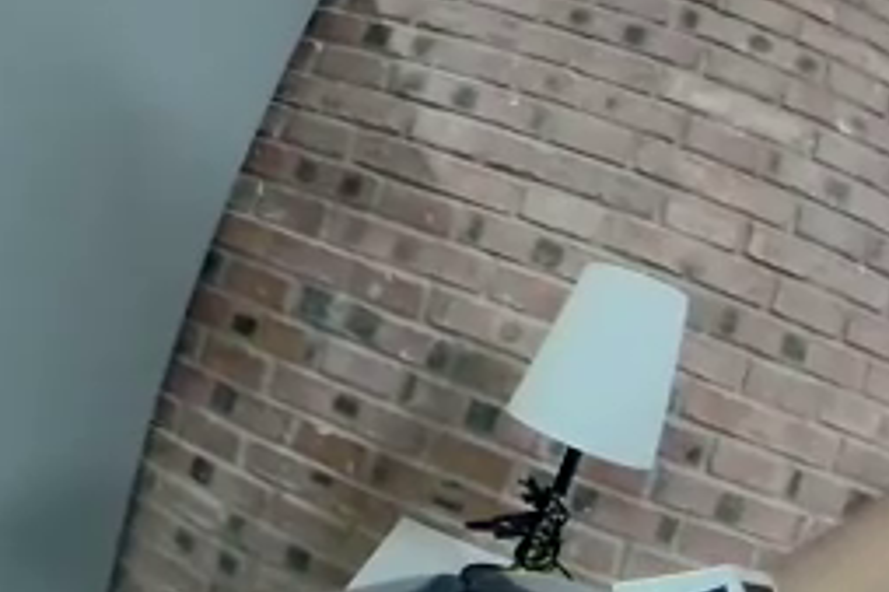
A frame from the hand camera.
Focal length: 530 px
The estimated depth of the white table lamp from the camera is 19.4 inches.
